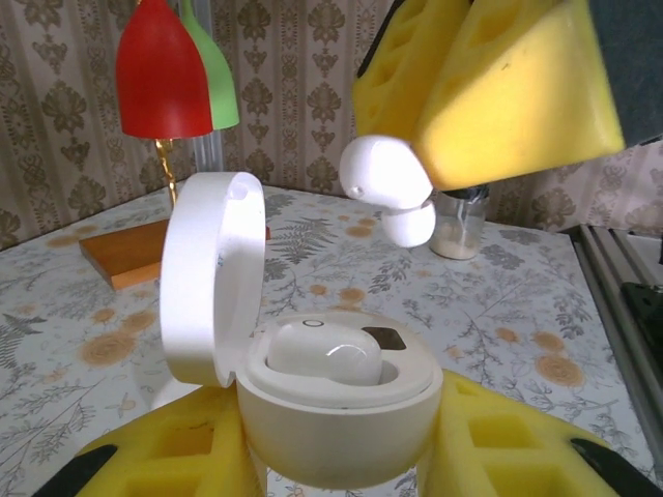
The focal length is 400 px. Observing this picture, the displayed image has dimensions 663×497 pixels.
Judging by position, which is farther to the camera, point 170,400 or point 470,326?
point 470,326

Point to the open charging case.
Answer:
[332, 409]

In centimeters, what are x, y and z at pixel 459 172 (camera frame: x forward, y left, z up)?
(8.3, -2.6, 1.6)

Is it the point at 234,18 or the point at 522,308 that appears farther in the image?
the point at 234,18

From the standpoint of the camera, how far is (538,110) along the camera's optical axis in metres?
0.076

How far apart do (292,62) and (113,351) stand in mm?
588

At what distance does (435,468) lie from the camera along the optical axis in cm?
6.7

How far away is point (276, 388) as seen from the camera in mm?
63

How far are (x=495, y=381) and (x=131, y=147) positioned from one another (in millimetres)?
667

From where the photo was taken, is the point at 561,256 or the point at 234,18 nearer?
the point at 561,256

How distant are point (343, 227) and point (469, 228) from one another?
192 millimetres

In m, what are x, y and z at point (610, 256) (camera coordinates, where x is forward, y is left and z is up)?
(0.564, -0.389, -0.010)

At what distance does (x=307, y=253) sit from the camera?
1.770 ft

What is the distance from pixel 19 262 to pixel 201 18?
0.529 meters

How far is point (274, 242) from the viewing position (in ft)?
1.855

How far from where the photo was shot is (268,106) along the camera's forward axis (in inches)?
30.96

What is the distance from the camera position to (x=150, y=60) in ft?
1.096

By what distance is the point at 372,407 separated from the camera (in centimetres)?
6.1
